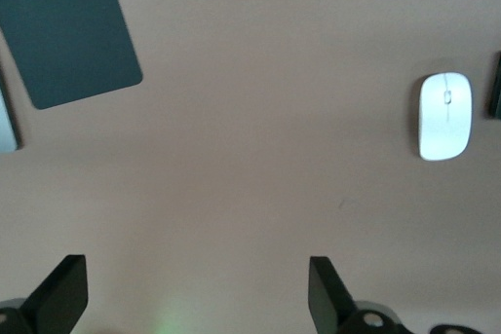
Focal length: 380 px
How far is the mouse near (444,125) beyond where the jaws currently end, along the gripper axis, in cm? 30 cm forward.
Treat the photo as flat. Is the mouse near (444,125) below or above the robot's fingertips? The mouse near (444,125) appears above the robot's fingertips in the photo.
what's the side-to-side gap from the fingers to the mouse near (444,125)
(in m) Maybe 0.28 m right.
